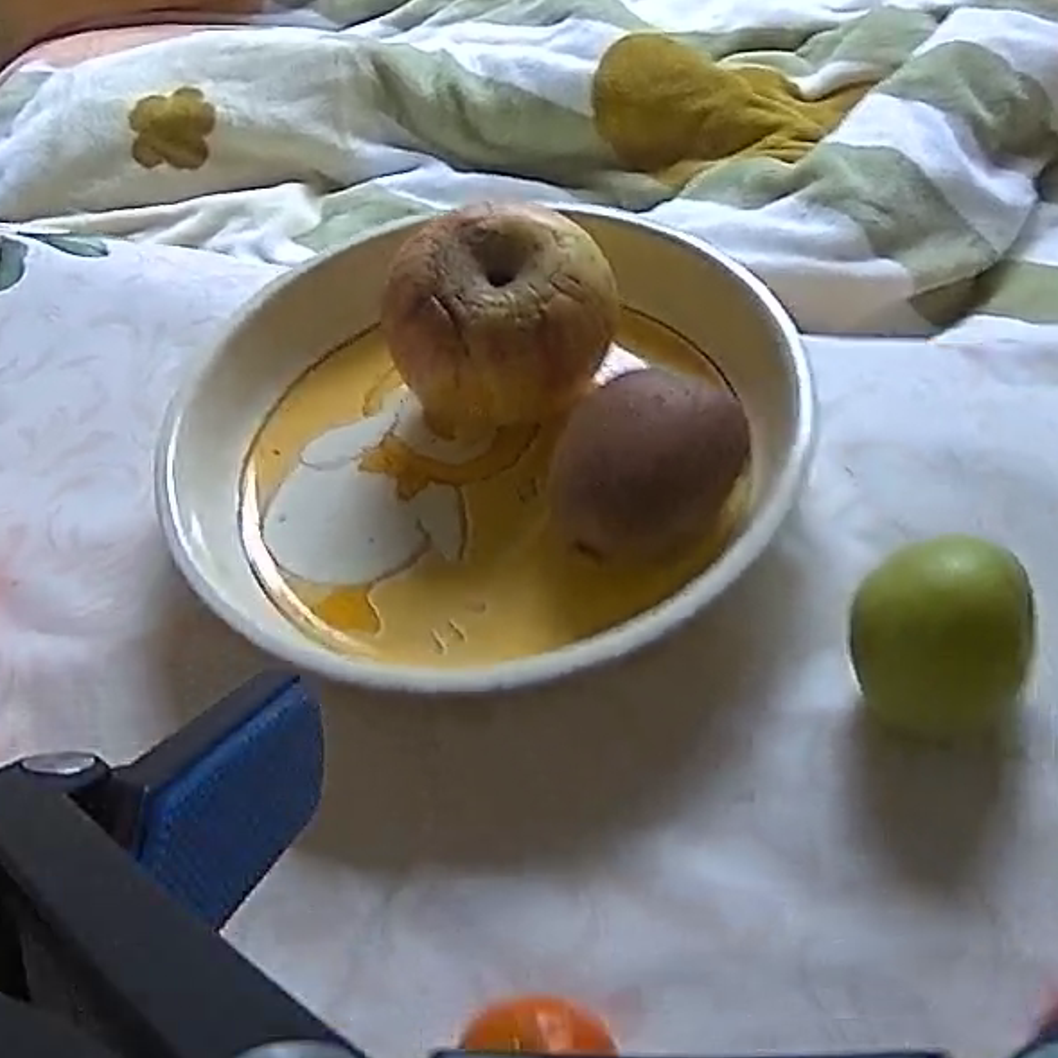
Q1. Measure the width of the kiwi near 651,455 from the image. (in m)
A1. I'd estimate 0.05 meters.

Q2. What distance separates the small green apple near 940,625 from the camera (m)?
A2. 0.31 meters.

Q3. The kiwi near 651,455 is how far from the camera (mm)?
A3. It's 356 millimeters away.

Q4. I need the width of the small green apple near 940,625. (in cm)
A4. I'd say 5 centimeters.

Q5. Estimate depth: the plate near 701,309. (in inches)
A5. About 17 inches from the camera.

